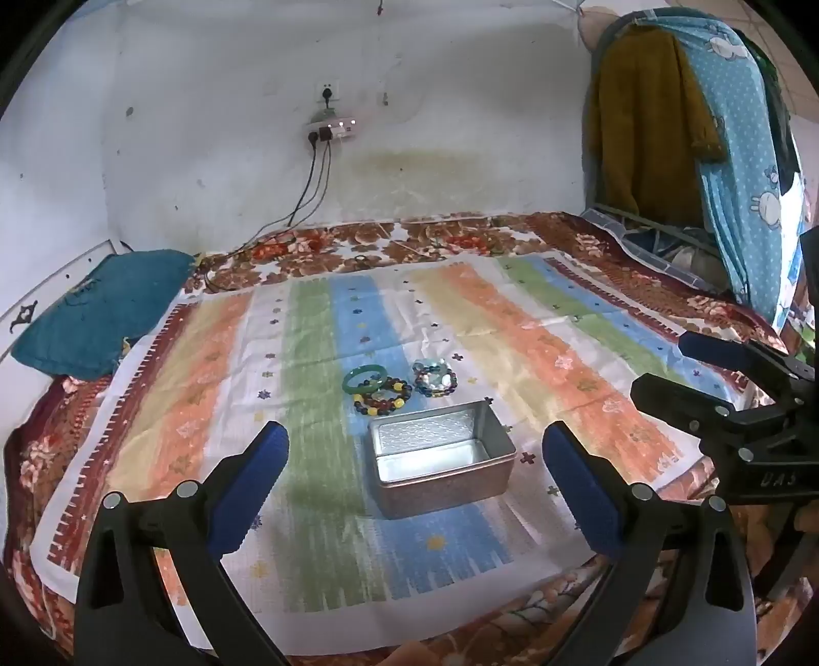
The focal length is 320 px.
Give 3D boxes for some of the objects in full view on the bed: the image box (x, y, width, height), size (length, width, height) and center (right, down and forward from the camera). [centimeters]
silver metal box: [369, 401, 147, 117]; [14.9, 10.4, 6.5]; [3.4, 13.6, 32.2] cm

